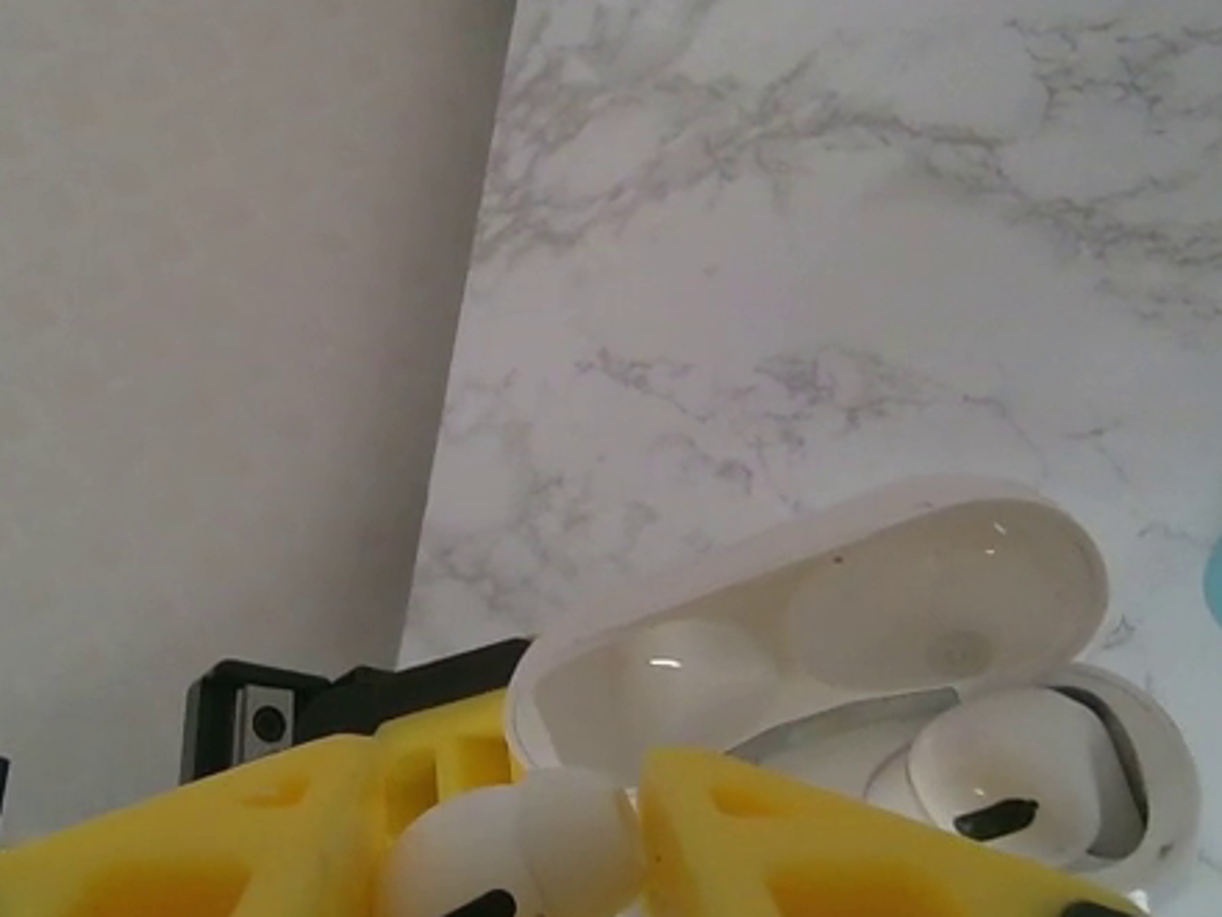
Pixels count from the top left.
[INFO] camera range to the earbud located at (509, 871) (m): 0.086
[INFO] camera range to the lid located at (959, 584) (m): 0.100
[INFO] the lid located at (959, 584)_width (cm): 1.8
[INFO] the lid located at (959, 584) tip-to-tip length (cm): 5.7
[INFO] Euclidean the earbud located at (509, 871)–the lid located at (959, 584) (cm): 4.8
